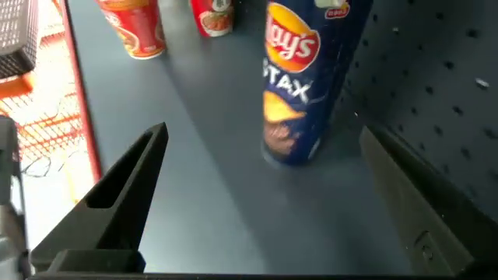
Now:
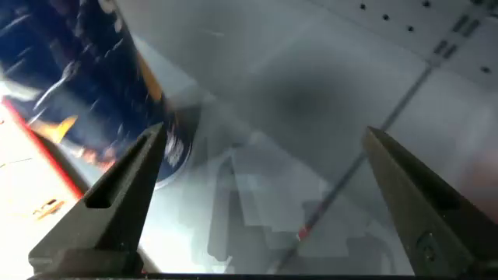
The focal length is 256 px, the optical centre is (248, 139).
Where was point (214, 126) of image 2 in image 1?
[237, 237]
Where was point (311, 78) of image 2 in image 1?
[334, 220]
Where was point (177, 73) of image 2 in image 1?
[223, 175]
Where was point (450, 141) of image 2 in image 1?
out of view
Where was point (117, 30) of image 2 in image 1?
moved
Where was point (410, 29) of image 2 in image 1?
hidden
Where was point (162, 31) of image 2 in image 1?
[225, 129]
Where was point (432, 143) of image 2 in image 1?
out of view
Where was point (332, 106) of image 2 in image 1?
[344, 255]
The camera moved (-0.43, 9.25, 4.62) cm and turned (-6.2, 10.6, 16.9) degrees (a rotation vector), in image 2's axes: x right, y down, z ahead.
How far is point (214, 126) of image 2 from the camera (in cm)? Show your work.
In image 1: (237, 237)
Lens distortion: small
With the camera's turn undone = (237, 237) rotated by (6.2, -10.6, -16.9) degrees = (215, 214)
Disparity in y = 214 - 126 = 88 px
Pixels from centre = 214 - 139 = 75 px
Depth = (focal length * move down - pixels from centre * move ahead) / disparity = (256 * 9.25 - 75 * 4.62) / 88 = (2368 - 346.5) / 88 = 2021.5 / 88 = 23.0 cm
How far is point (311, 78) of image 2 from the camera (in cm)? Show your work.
In image 1: (334, 220)
Lens distortion: small
With the camera's turn undone = (334, 220) rotated by (6.2, -10.6, -16.9) degrees = (297, 168)
Disparity in y = 168 - 78 = 90 px
Pixels from centre = 168 - 139 = 29 px
Depth = (focal length * move down - pixels from centre * move ahead) / disparity = (256 * 9.25 - 29 * 4.62) / 90 = (2368 - 133.98) / 90 = 2234.02 / 90 = 24.8 cm
